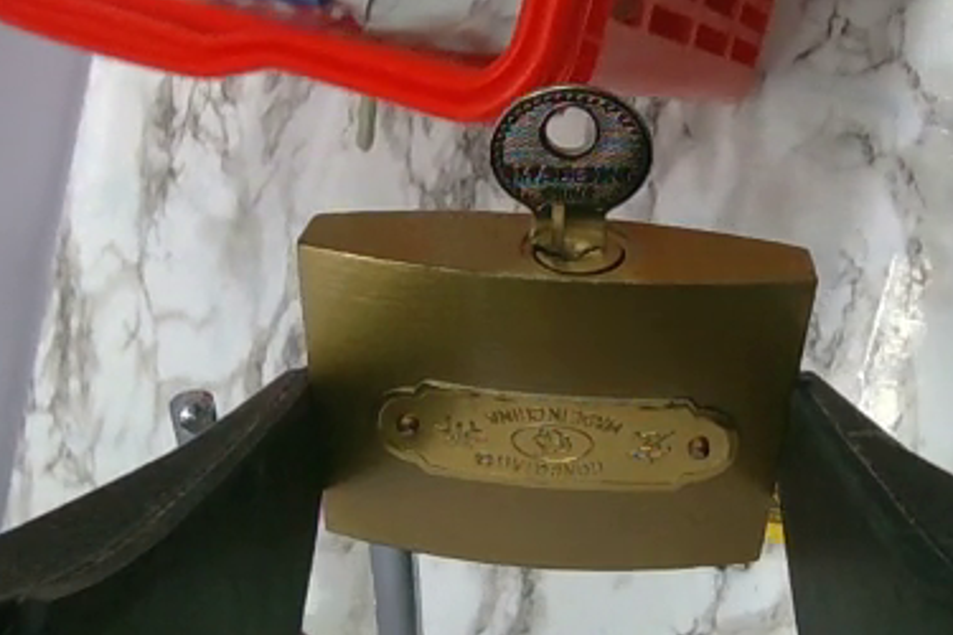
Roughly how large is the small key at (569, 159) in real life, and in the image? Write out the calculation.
Real size ≈ 2.2 cm
Edges: (539, 257), (591, 90)
Size in the image = √((591 − 539)² + (257 − 90)²) = 175 px
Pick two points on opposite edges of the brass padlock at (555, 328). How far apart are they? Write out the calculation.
Real size ≈ 6.6 cm
Edges: (306, 328), (806, 328)
Size in the image = 806 − 306 = 500 px
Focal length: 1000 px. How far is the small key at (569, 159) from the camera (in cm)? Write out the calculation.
Depth = focal length × real size ÷ size in the image = 1000 × 2.2 ÷ 175 = 12.6 cm
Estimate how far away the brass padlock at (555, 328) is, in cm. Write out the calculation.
Depth = focal length × real size ÷ size in the image = 1000 × 6.6 ÷ 500 = 13.2 cm
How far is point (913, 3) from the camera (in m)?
0.425
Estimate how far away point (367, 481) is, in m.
0.140
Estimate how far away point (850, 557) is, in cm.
10.4
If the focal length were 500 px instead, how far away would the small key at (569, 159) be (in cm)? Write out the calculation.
Depth = focal length × real size ÷ size in the image = 500 × 2.2 ÷ 175 = 6.3 cm
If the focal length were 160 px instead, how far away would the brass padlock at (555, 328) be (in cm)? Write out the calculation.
Depth = focal length × real size ÷ size in the image = 160 × 6.6 ÷ 500 = 2.1 cm
